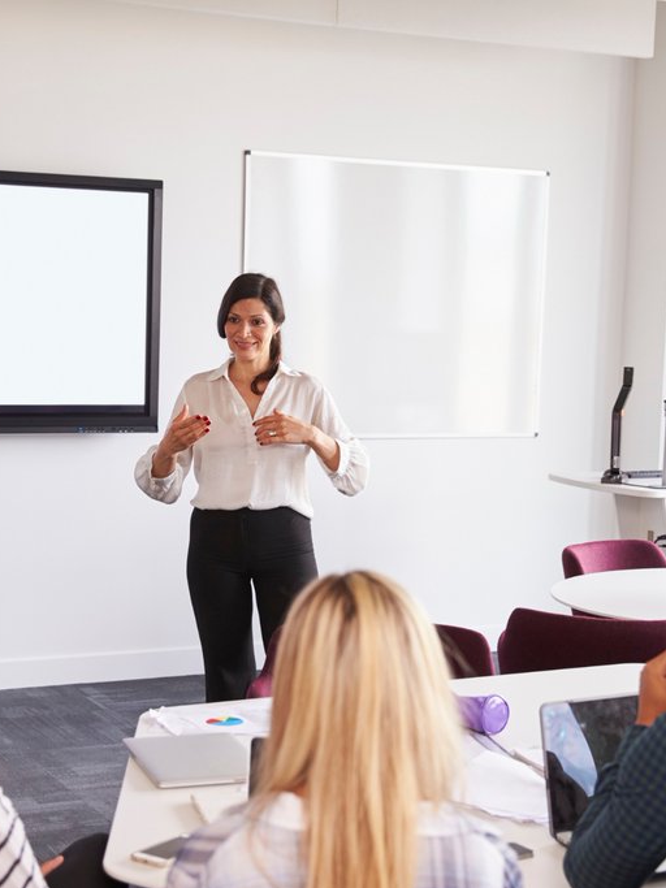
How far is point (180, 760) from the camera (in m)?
2.527
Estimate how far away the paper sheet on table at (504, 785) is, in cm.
248.2
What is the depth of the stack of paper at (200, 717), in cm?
283.7
